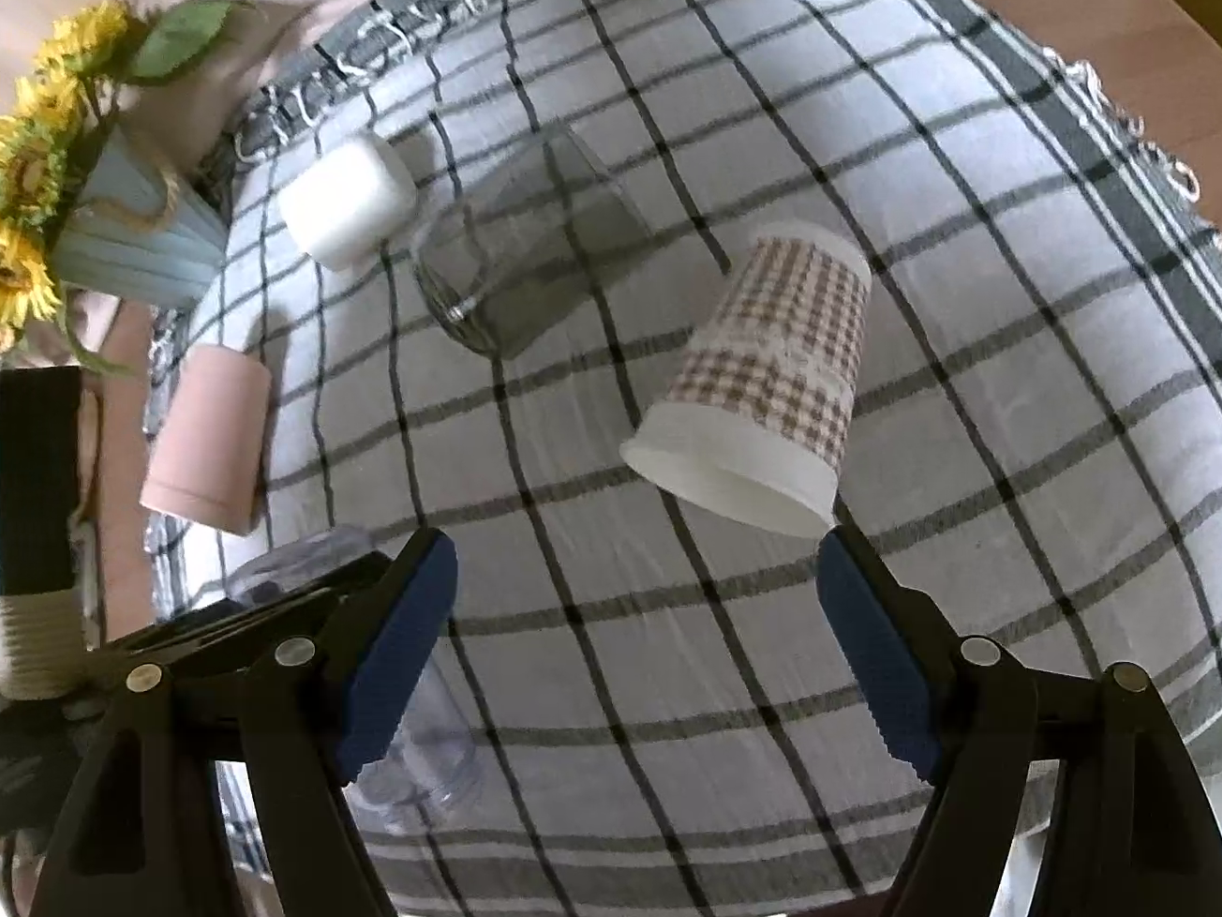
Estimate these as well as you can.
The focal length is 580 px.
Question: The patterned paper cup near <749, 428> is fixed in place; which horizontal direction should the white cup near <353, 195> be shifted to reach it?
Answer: right

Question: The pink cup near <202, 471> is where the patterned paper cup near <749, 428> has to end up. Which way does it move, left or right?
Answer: left

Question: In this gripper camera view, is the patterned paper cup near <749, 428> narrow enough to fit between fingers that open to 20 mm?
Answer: Nope.

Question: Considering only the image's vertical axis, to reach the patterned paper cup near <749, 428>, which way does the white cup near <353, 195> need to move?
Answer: down

